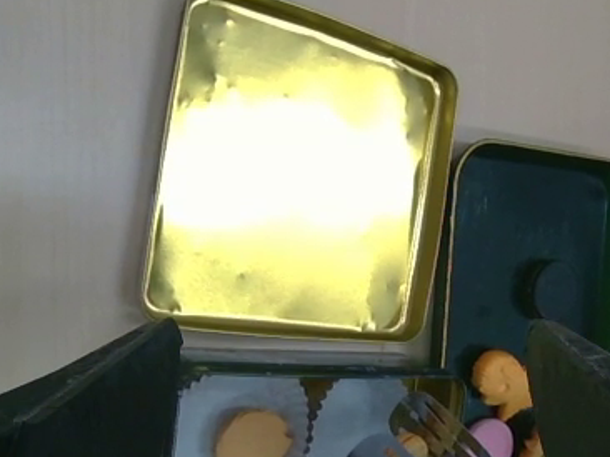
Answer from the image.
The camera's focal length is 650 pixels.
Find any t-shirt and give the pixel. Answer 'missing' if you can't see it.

missing

